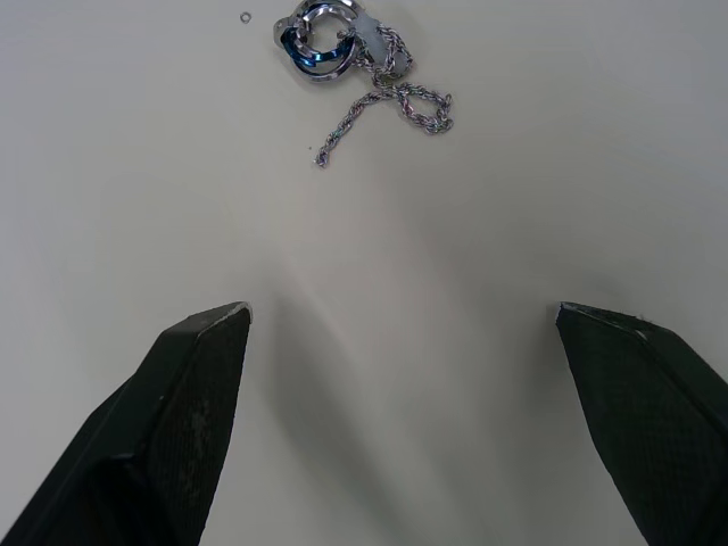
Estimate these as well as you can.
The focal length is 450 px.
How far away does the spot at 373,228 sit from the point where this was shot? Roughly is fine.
In camera coordinates, the spot at 373,228 has a depth of 5 in.
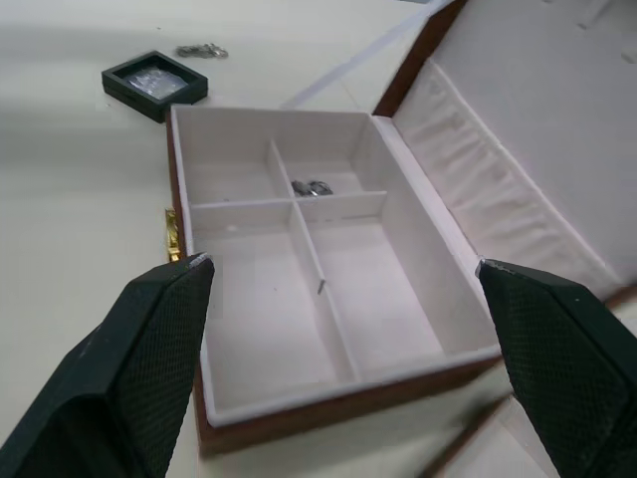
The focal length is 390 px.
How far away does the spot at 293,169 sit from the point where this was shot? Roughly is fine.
In camera coordinates, the spot at 293,169 has a depth of 13 in.
